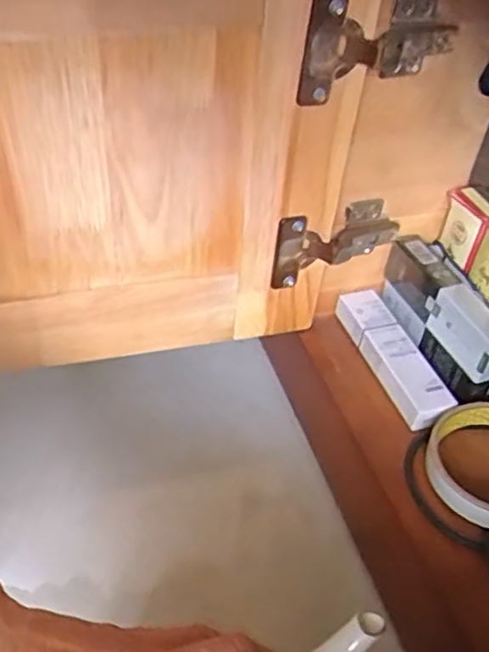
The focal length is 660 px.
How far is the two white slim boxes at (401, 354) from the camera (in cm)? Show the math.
Edges: (340, 295), (433, 421)
Physical span ≈ 11.6 cm
Span in the image = √((433 − 340)² + (421 − 295)²) = 157 px
Depth = focal length × physical span ÷ span in the image = 660 × 11.6 ÷ 157 = 48.8 cm
